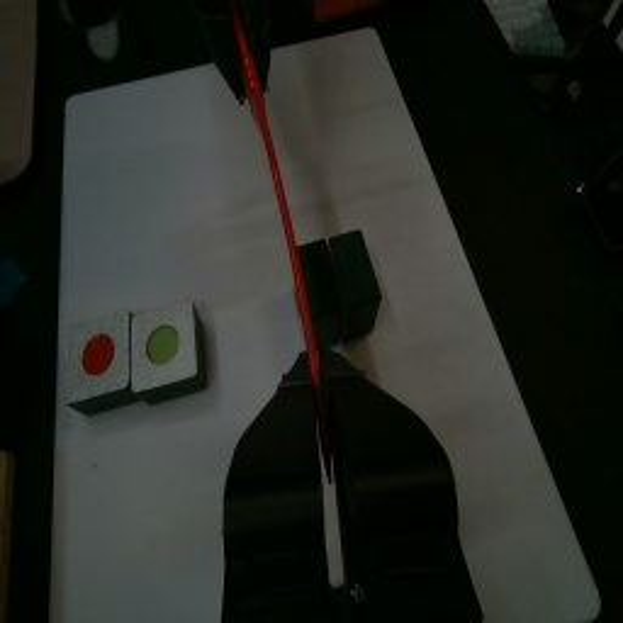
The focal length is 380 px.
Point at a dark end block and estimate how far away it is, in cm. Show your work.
Position in the image: (361, 293)
Endpoints: (340, 287), (376, 282)
Apparent size = √((376 − 340)² + (287 − 282)²) = 36 px
True size ≈ 2.0 cm
Depth = focal length × true size ÷ apparent size = 380 × 2.0 ÷ 36 = 21.1 cm
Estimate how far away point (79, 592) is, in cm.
19.6
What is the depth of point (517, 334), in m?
0.24
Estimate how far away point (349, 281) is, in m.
0.21
